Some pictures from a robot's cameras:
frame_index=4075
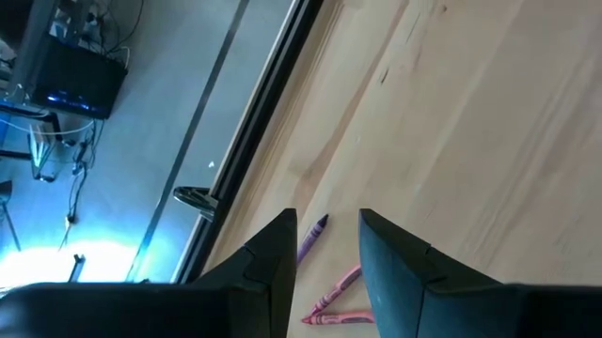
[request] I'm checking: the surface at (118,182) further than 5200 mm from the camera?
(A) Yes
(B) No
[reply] (B)
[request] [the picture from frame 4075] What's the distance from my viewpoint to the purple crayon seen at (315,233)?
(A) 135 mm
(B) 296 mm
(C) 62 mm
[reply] (B)
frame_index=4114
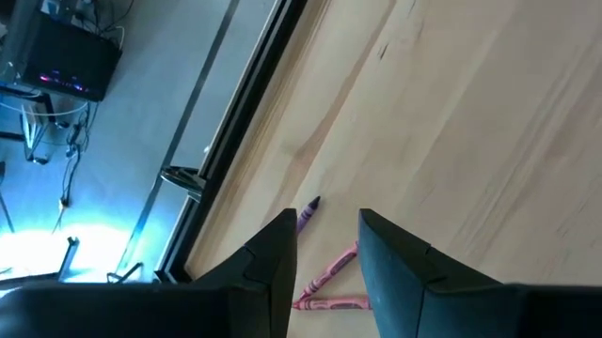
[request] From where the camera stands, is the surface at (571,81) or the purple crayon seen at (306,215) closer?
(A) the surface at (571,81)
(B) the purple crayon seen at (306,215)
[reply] (A)
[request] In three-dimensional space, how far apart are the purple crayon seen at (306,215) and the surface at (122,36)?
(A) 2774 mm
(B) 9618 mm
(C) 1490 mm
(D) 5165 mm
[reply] (A)
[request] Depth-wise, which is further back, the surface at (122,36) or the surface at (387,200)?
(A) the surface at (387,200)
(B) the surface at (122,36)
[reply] (B)
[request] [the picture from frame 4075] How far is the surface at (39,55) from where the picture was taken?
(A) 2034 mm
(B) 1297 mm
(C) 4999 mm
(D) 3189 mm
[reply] (A)
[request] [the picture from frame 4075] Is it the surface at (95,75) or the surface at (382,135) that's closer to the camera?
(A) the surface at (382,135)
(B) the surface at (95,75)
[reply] (A)
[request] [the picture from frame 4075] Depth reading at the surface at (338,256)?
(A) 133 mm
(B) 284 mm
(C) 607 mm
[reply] (B)
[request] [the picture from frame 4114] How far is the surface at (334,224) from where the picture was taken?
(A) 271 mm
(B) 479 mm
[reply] (A)
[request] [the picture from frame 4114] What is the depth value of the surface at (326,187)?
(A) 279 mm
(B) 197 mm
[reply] (A)
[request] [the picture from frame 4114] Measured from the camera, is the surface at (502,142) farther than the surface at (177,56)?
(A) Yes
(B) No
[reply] (B)
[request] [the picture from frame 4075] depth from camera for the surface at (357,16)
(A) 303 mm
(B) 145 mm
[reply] (A)
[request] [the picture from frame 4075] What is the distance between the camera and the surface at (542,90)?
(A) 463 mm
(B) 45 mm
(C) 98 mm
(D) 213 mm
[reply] (D)
